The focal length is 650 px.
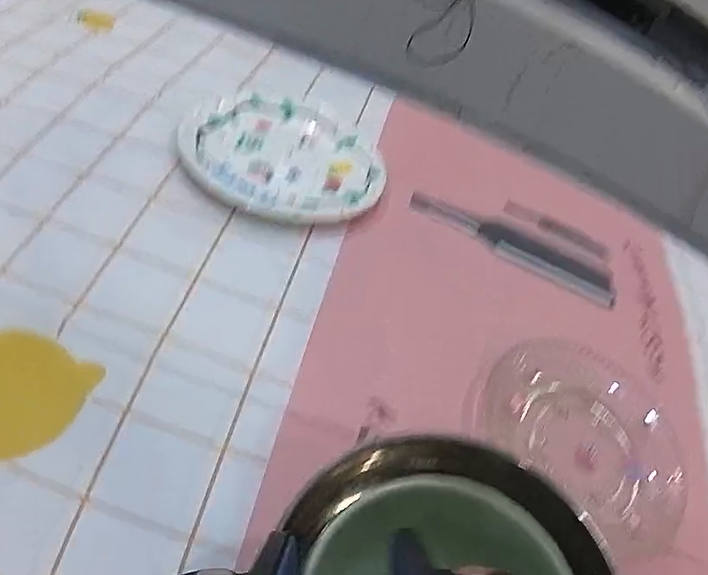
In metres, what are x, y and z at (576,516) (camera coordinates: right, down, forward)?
(0.074, 0.073, 0.196)

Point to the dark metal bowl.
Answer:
(530, 485)

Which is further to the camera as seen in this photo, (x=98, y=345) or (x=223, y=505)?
(x=98, y=345)

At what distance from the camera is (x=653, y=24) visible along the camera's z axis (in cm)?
148.8

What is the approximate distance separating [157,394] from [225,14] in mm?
1366

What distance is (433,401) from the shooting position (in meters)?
0.339

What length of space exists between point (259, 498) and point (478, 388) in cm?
14.7

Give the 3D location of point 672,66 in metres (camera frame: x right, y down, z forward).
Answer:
(0.839, -0.619, 1.529)

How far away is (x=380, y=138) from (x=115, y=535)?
1.195 ft

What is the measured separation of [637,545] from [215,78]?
443 mm

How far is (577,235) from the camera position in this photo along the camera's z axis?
513 millimetres

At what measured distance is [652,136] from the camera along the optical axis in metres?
1.405

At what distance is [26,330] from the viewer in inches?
11.20

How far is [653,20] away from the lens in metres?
1.479

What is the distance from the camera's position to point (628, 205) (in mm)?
1532

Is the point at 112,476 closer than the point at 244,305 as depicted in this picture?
Yes

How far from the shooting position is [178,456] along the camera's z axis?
26.8 centimetres
